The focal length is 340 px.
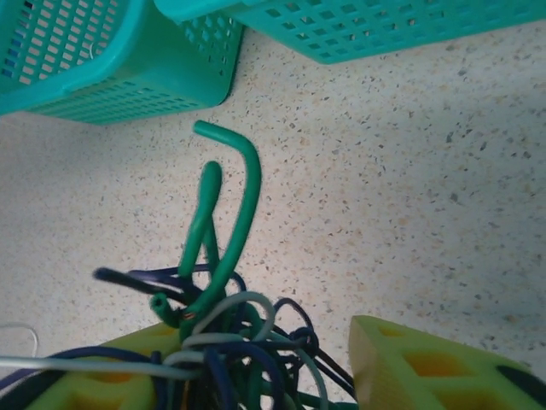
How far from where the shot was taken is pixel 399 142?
184 millimetres

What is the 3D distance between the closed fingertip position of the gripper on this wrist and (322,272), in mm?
102

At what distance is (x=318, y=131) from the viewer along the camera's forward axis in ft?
0.704

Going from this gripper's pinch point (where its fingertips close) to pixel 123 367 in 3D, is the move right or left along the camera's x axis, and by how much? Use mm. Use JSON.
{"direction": "left", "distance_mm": 30}

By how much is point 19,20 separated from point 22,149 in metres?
0.230

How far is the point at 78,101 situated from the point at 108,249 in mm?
134

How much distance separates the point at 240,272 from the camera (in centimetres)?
22.3

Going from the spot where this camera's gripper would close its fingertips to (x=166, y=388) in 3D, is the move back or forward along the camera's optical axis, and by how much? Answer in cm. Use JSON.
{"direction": "back", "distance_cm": 2.8}

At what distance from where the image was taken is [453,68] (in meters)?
0.177

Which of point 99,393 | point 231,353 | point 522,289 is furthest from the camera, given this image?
point 522,289

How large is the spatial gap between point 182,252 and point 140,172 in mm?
102

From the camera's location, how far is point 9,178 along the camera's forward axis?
493 millimetres

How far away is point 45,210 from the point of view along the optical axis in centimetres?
40.3

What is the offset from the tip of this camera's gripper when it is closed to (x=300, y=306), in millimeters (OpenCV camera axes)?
(14, 22, 101)

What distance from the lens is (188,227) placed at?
26.0cm

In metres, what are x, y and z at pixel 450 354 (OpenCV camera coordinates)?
(0.037, 0.031, 0.070)

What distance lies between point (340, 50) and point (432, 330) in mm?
159

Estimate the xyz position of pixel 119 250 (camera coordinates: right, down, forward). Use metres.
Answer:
(-0.140, 0.038, 0.302)

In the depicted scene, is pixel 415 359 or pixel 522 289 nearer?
pixel 415 359

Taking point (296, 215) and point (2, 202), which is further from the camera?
point (2, 202)

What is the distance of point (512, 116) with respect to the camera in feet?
0.515

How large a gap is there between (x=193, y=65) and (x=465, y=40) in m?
0.161

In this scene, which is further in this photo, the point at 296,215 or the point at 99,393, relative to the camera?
the point at 296,215

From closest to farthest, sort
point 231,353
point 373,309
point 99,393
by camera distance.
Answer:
point 99,393
point 231,353
point 373,309

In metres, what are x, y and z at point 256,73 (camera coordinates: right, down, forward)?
(-0.014, -0.104, 0.257)

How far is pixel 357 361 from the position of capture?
0.301ft

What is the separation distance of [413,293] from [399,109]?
10.1 centimetres
